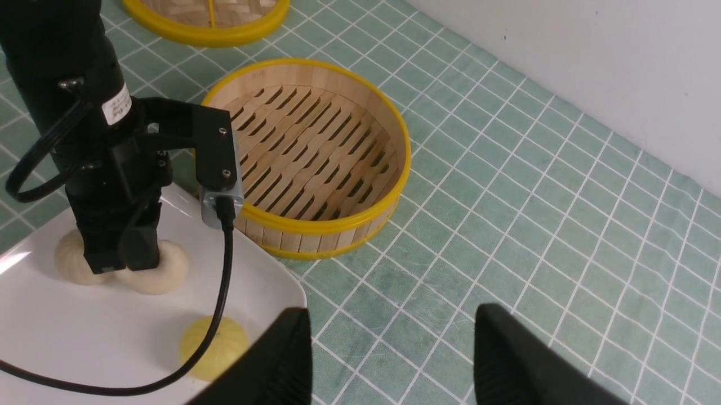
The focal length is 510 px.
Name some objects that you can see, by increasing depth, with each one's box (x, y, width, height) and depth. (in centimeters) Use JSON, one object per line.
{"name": "white tray", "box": [0, 184, 306, 221], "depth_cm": 44.4}
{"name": "round bamboo steamer basket", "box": [203, 59, 208, 200], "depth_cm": 57.1}

